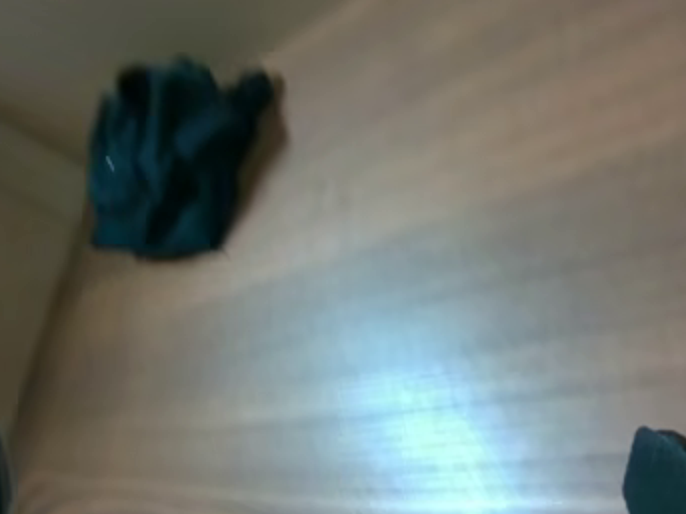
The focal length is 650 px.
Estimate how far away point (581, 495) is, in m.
0.372
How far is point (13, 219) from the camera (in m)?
1.094
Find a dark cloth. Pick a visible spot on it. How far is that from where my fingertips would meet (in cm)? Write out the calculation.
Where the fingertips would meet: pixel (330, 456), depth ≈ 9.5 cm
Dark cloth: pixel (175, 129), depth ≈ 77.4 cm
Forward = object depth − fingertip depth = 77.4 − 9.5 = 67.9 cm
Right of the fingertips ≈ -18.7 cm
Down from the fingertips ≈ -14.1 cm
Straight-line distance = √(forward² + right² + down²) = √(67.9² + (-18.7)² + (-14.1)²) = 71.8 cm
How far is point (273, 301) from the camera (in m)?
0.660
